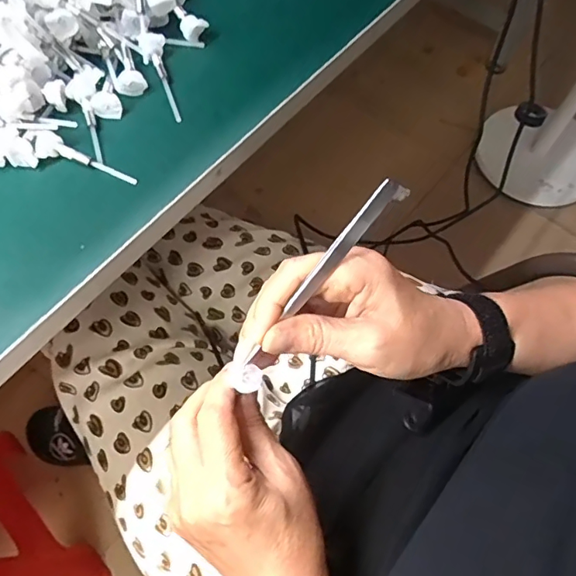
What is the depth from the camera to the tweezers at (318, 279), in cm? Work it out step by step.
Edge pixels: (400, 183), (251, 362)
Real span across the line of sight: about 12.2 cm
Span in the image = sqrt((400 - 251)^2 + (362 - 183)^2) = 233 px
Focal length: about 500 px
Depth = focal length * real span / span in the image = 500 * 12.2 / 233 = 26.2 cm
